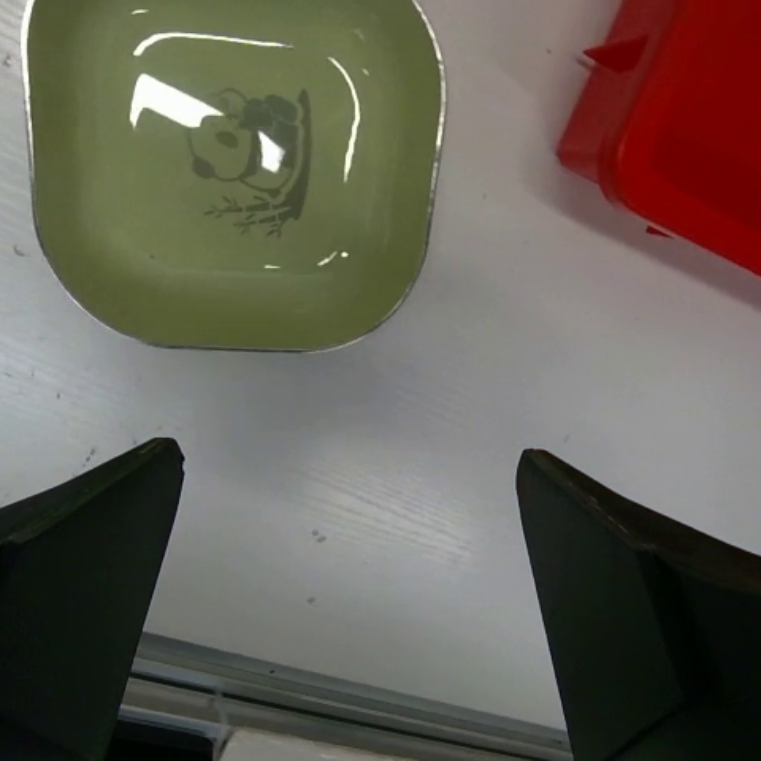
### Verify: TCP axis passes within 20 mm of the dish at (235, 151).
No.

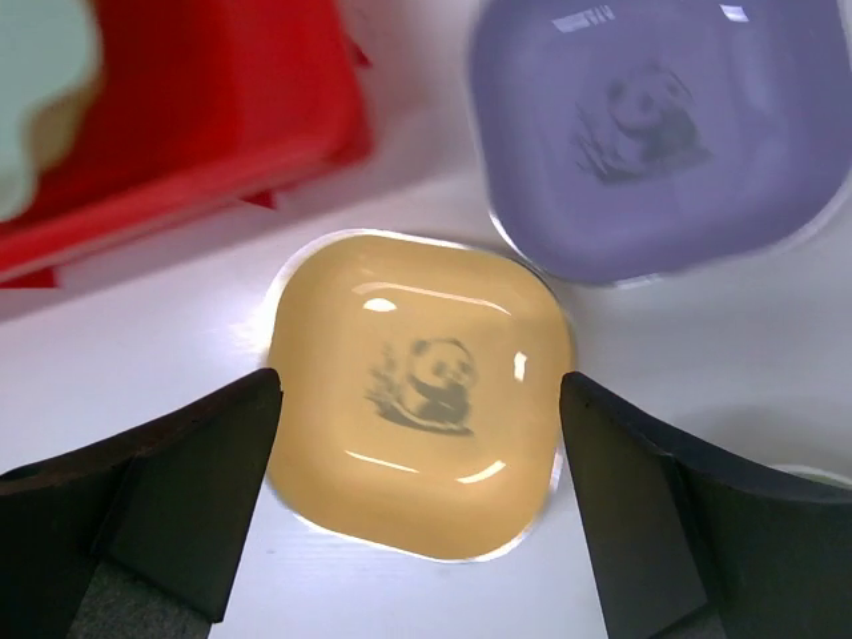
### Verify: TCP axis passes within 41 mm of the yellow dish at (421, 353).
No.

